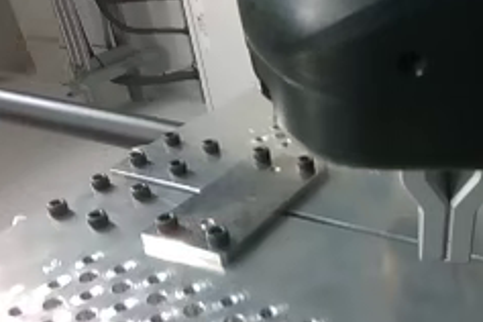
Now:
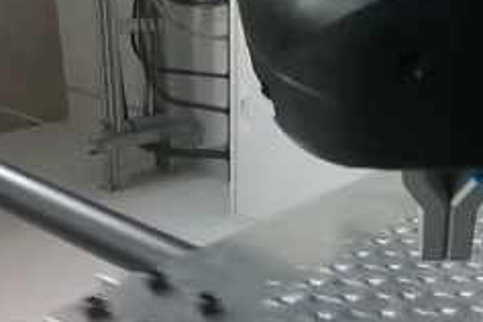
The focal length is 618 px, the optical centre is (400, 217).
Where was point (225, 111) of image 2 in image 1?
[184, 31]
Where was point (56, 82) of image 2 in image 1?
[13, 34]
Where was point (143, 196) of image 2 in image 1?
hidden
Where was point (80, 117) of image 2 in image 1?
[46, 64]
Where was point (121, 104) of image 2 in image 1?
[84, 44]
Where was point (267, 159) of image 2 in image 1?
[236, 71]
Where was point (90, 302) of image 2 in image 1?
[135, 156]
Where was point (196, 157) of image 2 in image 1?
[168, 82]
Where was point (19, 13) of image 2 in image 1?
out of view
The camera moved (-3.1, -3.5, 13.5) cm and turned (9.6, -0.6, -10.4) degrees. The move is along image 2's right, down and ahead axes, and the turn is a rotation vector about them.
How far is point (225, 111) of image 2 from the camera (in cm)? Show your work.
Match in image 1: (184, 31)
Lens distortion: small
Without the rotation = (184, 31) rotated by (-9.6, 0.6, 10.4) degrees = (226, 106)
Parallax in y = 106 - 111 = -5 px, too small to triangulate
Depth ≈ 203.4 cm
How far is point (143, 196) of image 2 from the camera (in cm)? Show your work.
Match in image 1: hidden, so can't triangulate
Depth ≈ 195.3 cm
